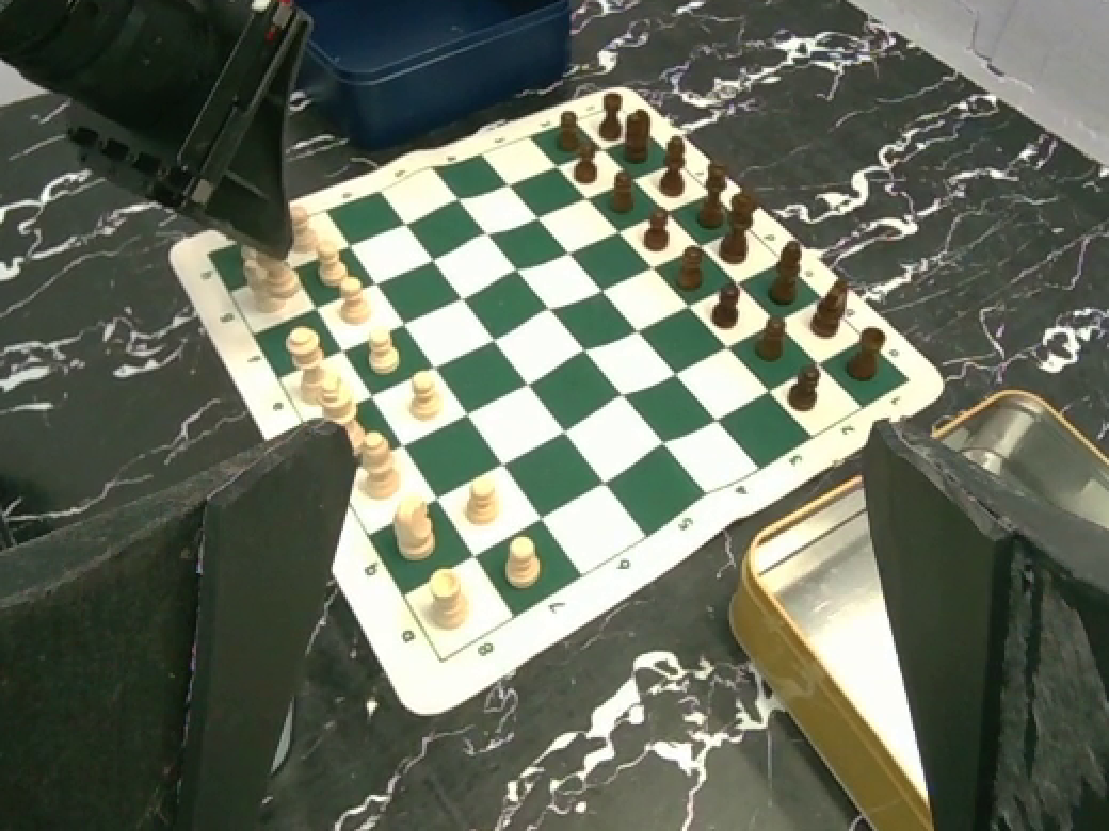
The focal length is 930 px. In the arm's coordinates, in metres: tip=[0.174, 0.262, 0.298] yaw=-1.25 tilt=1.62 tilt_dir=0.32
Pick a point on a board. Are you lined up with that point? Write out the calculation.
Board: at (619, 416)
Where the gripper would land if lowered vertically: below the picture
Offset right in the picture ≈ 0.010 m
Offset up in the picture ≈ 0.213 m
Picture right, in the arm's axes = (cos(yaw), sin(yaw)) = (cos(-1.25), sin(-1.25)) = (0.315, -0.949)
Picture up, in the arm's axes = (-sin(yaw), cos(yaw)) = (0.949, 0.315)
Move = offset right × picture right + offset up × picture up = 0.010 × (0.315, -0.949) + 0.213 × (0.949, 0.315) = (0.205, 0.058) m
New position = tip + move = (0.174, 0.262) + (0.205, 0.058) = (0.379, 0.320) m
Distance to move = √(0.205² + 0.058²) = 0.213 m
Lined up (within 0.02 m)? 0.213 ≥ 0.02, so no
